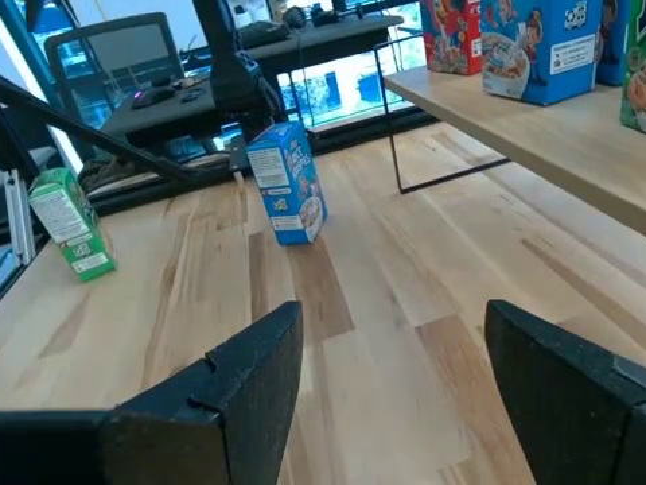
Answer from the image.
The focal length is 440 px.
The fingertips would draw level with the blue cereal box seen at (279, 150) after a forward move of 36 cm.
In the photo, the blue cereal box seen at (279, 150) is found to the left of the gripper.
